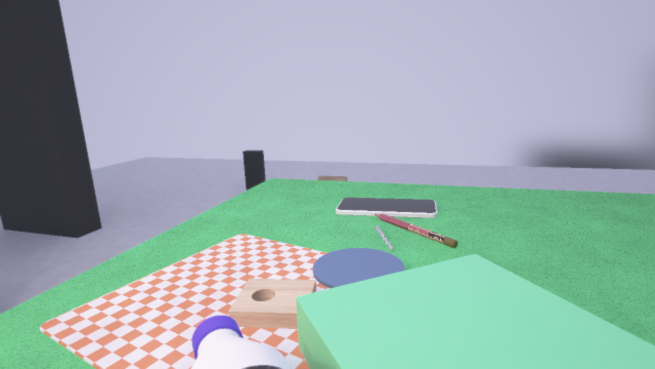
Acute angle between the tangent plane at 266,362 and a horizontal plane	26 deg
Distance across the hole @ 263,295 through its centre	2 cm
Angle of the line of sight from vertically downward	76 deg
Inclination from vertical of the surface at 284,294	90 deg
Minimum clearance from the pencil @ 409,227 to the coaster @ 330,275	7 cm
